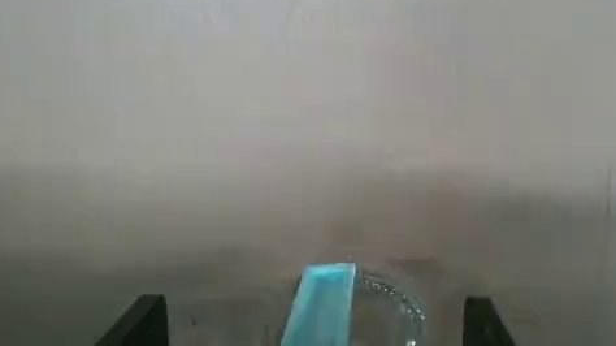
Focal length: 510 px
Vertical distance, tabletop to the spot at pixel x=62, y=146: 0 mm
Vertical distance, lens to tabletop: 253 mm
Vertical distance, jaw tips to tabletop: 105 mm
